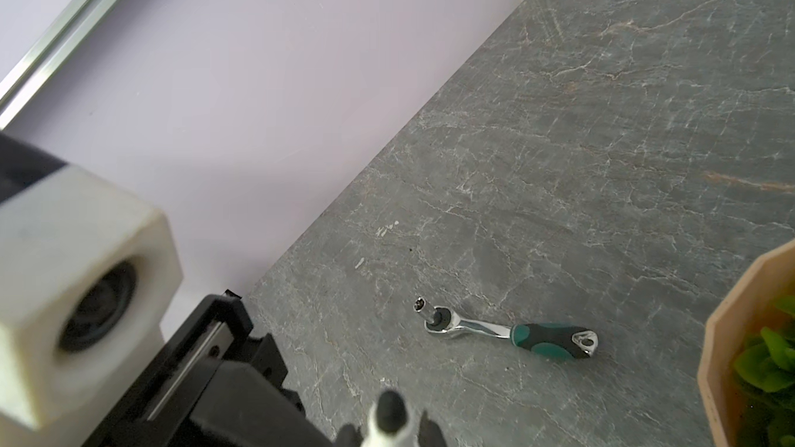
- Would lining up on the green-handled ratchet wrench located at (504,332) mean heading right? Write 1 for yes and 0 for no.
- 1
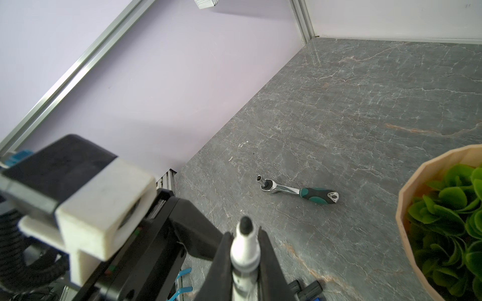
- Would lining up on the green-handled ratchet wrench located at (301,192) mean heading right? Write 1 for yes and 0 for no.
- 1
